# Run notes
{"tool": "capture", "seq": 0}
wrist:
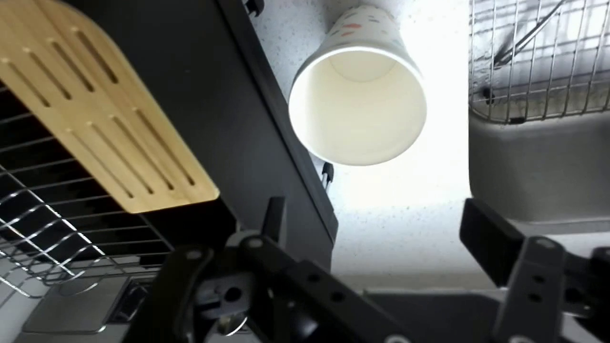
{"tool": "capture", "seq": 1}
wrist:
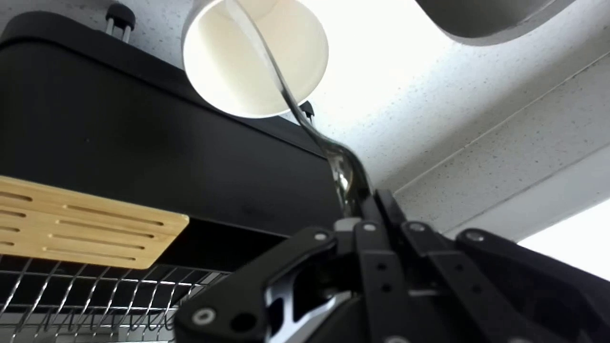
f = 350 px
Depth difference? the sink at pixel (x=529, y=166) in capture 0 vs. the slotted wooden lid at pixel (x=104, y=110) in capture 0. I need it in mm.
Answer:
About 336 mm.
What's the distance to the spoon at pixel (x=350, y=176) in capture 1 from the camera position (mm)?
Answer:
About 166 mm.
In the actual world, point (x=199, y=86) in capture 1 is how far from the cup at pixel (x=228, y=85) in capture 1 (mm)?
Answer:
About 22 mm.
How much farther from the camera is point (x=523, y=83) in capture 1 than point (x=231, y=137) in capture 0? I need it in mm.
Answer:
245 mm.
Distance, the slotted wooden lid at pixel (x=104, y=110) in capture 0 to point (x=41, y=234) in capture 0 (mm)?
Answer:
About 388 mm.
